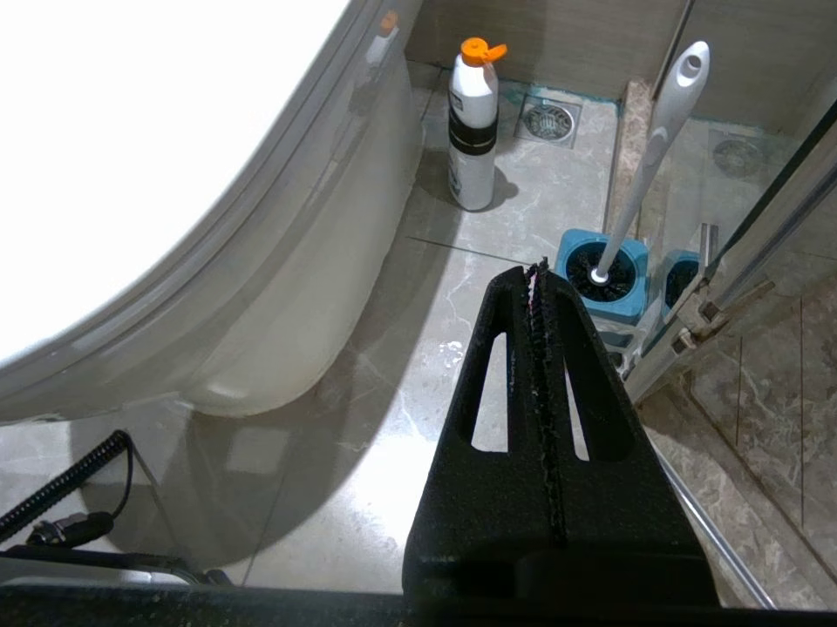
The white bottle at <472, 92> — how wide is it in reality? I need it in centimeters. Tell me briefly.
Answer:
From the image, the width of the white bottle at <472, 92> is estimated at 5.7 cm.
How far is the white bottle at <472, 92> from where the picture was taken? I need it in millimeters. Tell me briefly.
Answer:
The depth of the white bottle at <472, 92> is 635 mm.
